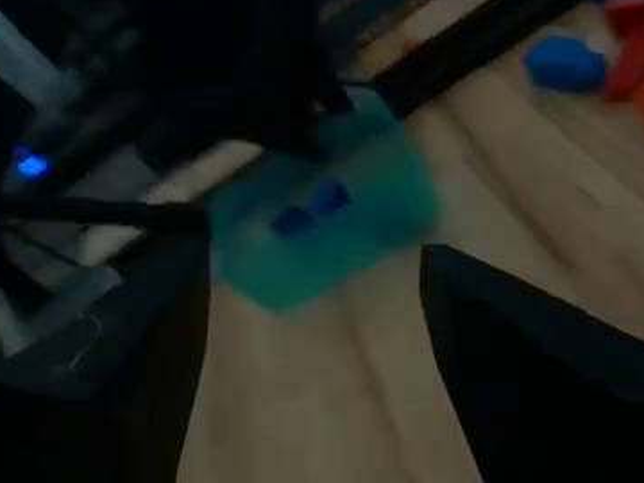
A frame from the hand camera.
**Question:** To pick up the small blue block at pixel (566,65), how wide is it across?
Options: 0.041 m | 0.077 m
**Answer:** 0.041 m

**Question:** Tell me how far into the scene the red block at pixel (632,8) sits, measured from the camera.
Options: 0.871 m | 0.453 m
**Answer:** 0.453 m

